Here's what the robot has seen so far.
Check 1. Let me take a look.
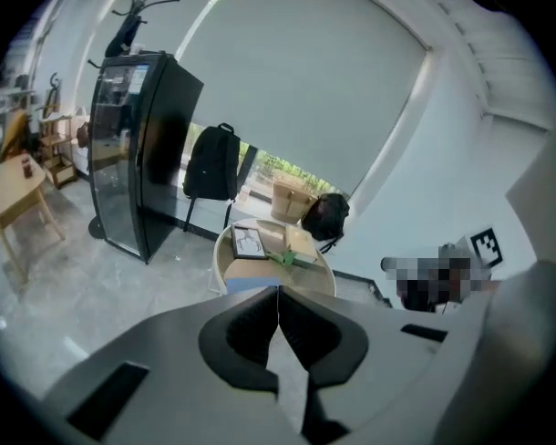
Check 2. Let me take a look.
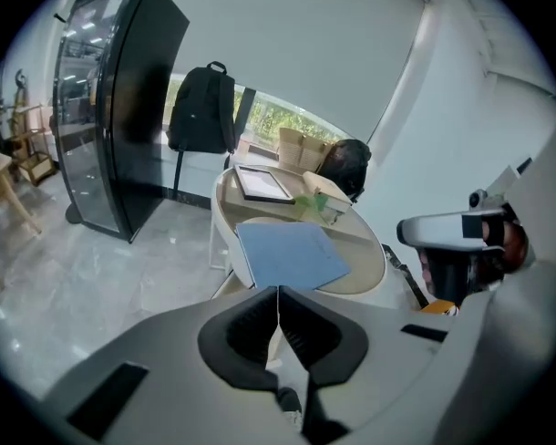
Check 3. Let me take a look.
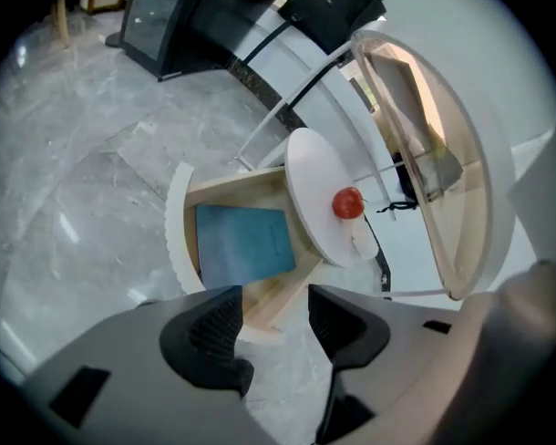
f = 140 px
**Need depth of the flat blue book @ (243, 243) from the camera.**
0.283 m

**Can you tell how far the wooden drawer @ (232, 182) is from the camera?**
0.225 m

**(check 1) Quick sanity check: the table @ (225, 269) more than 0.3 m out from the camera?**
yes

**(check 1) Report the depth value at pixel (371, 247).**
1.236 m

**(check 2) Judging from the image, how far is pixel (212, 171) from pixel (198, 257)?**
0.494 m

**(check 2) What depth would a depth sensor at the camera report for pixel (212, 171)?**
0.750 m

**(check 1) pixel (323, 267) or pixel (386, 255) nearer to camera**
pixel (323, 267)

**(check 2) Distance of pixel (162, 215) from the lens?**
0.721 m

